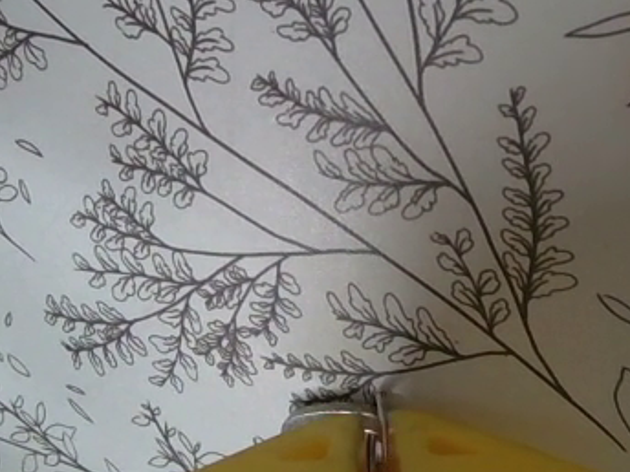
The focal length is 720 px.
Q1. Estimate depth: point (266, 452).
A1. Close to 8.1cm.

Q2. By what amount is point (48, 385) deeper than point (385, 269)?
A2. It's 4.2cm deeper.

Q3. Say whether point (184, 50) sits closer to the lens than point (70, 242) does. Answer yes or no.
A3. Yes.

